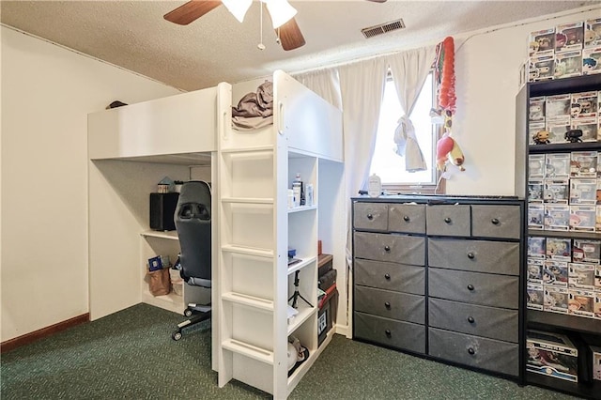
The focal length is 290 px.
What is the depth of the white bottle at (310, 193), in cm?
205.9
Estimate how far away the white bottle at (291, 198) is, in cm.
184.6
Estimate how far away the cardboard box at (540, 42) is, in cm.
190.6
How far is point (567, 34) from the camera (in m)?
1.834
